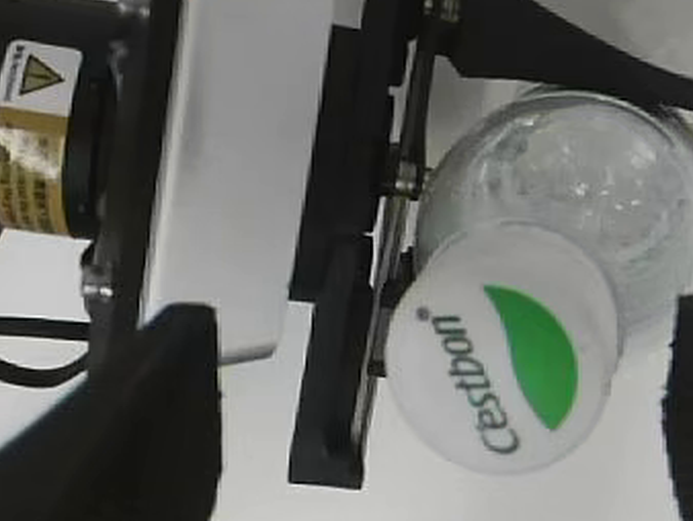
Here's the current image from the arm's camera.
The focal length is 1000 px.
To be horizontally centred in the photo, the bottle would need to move left.
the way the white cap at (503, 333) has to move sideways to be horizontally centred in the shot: left.
